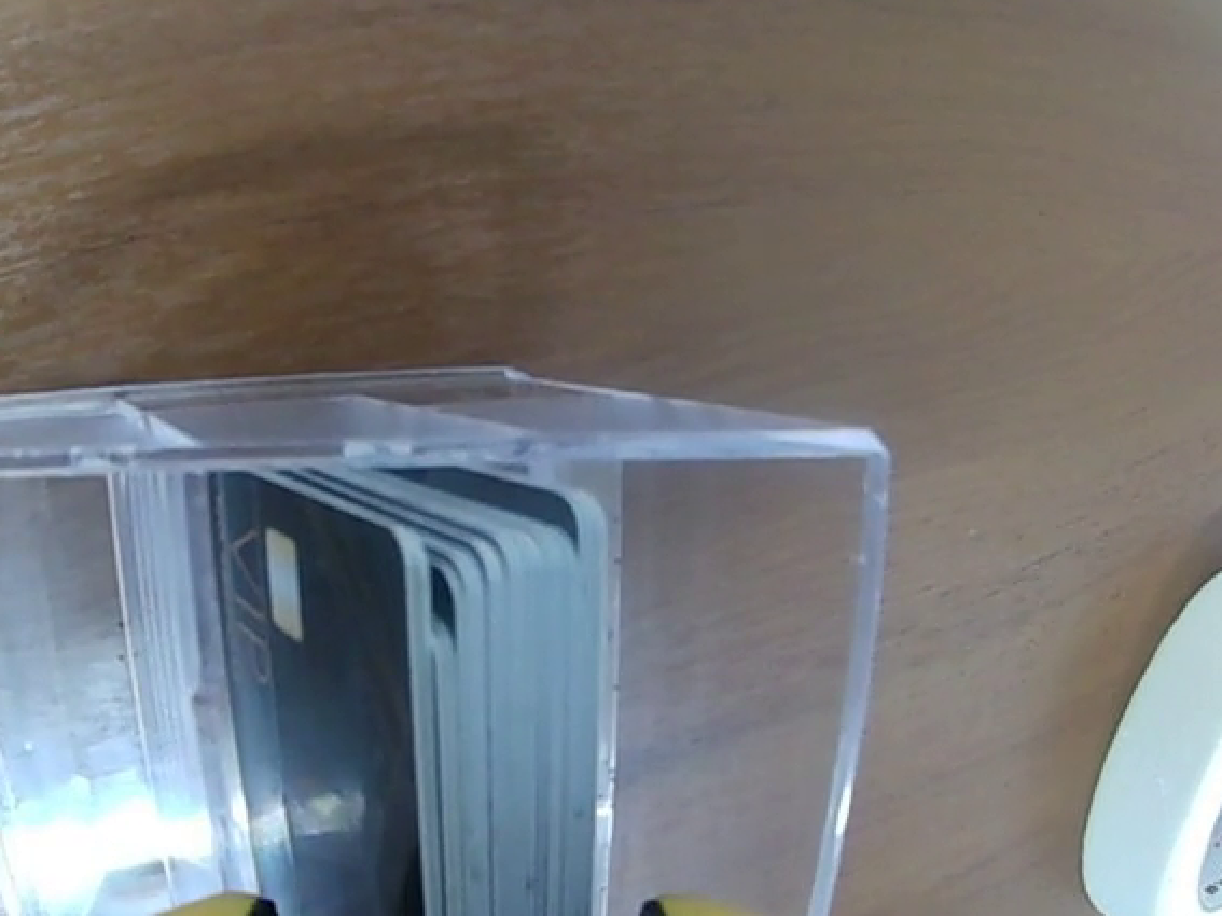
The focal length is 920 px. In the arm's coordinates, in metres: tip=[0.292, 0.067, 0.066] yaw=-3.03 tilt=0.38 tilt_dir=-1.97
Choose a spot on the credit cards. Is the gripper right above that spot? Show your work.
Credit cards: pixel (442, 755)
Where the gripper would land: (505, 912)
Error right in the image ≈ -0.008 m
Error up in the image ≈ 0.026 m
Image right, in the arm's axes = (cos(yaw), sin(yaw)) = (cos(-3.03), sin(-3.03)) = (-0.994, -0.111)
Image up, in the arm's axes = (-sin(yaw), cos(yaw)) = (0.111, -0.994)
Move = error right × image right + error up × image up = -0.008 × (-0.994, -0.111) + 0.026 × (0.111, -0.994) = (0.011, -0.025) m
New position = tip + move = (0.292, 0.067) + (0.011, -0.025) = (0.303, 0.042) m
Distance to move = √(0.011² + (-0.025)²) = 0.027 m
Lined up (within 0.02 m)? 0.027 ≥ 0.02, so no
